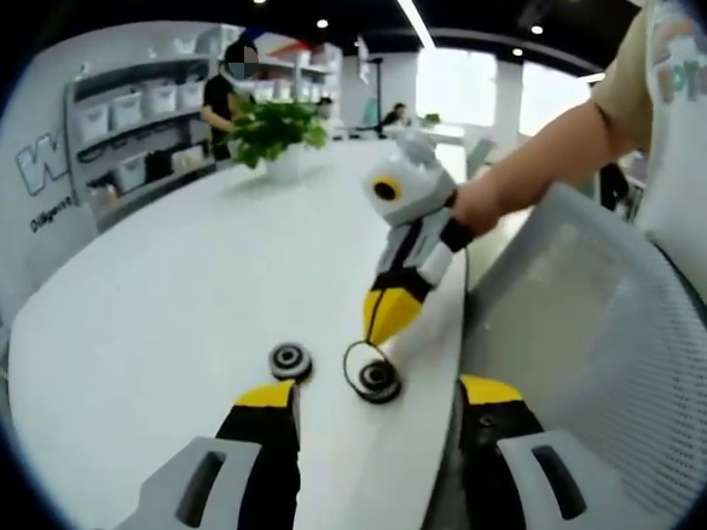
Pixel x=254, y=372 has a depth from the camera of 23.7 cm.
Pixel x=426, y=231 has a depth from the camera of 21.8 cm.
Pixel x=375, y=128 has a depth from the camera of 189.6 cm.
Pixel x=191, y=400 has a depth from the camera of 20.1 cm.
